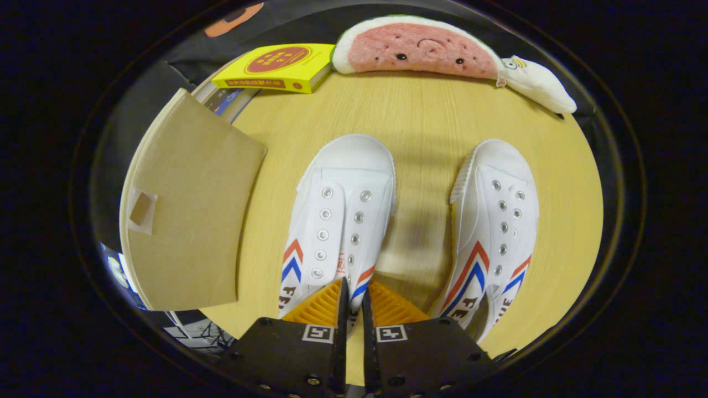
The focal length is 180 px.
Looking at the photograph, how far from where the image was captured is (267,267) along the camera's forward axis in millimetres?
167

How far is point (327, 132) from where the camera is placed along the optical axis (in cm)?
20.4

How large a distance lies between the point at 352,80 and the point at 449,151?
0.211m

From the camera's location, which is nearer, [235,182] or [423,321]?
[423,321]

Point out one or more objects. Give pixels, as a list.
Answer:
- yellow book [280, 68]
- white plush [539, 83]
- storage box [188, 204]
- watermelon-slice plush [417, 46]

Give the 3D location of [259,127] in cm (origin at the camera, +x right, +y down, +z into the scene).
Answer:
(-16.6, -14.4, 23.7)

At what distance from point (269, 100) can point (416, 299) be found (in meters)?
0.417

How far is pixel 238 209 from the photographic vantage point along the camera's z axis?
0.181 metres

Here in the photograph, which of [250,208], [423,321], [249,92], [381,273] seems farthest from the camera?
[249,92]

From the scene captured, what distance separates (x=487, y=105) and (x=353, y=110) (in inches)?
8.03

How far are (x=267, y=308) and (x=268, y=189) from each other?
0.560ft

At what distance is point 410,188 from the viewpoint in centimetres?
16.3

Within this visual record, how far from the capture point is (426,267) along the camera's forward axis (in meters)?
0.140

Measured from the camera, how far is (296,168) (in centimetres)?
19.6

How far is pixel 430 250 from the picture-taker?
0.471 feet

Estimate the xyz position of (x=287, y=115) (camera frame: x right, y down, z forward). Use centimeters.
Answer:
(-11.3, -15.8, 23.1)

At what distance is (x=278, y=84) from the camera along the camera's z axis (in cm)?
21.1

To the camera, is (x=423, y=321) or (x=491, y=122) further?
(x=491, y=122)
